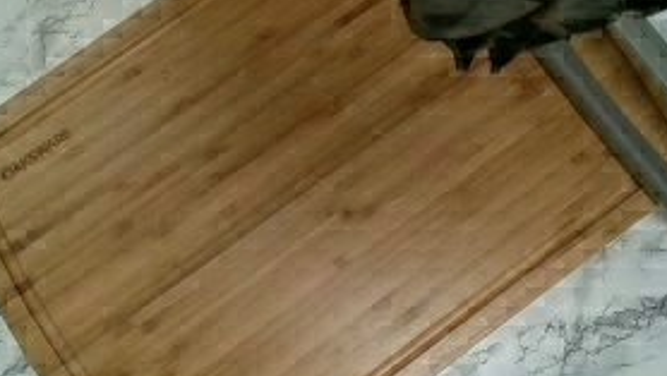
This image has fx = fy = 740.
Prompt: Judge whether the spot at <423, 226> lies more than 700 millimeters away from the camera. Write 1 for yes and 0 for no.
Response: 0

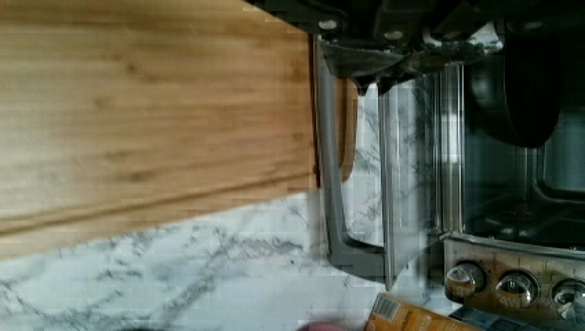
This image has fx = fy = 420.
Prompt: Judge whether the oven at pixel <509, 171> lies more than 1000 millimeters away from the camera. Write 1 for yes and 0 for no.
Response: 0

